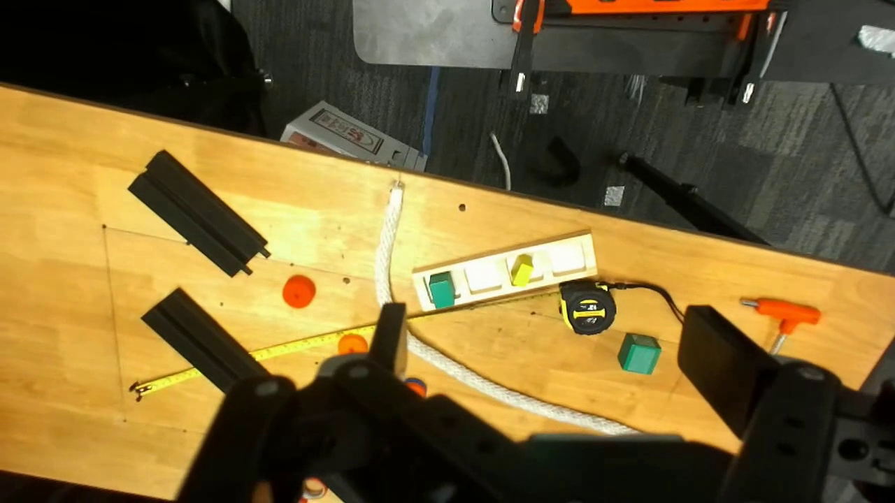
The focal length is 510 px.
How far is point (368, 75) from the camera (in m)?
1.380
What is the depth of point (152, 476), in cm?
79.7
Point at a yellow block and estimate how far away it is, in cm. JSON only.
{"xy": [521, 270], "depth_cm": 59.5}
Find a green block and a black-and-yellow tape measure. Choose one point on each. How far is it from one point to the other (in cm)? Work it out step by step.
Green block: pixel (640, 353), depth ≈ 62.0 cm
Black-and-yellow tape measure: pixel (587, 309), depth ≈ 59.2 cm
Offset in the image plane ≈ 9.1 cm
Depth offset = 62.0 - 59.2 = 2.8 cm
Straight-line distance = sqrt(offset in the image plane^2 + depth offset^2) = sqrt(9.1^2 + 2.8^2) = 9.5 cm
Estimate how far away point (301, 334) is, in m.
0.675
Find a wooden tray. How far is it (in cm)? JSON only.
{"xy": [484, 274], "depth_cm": 61.5}
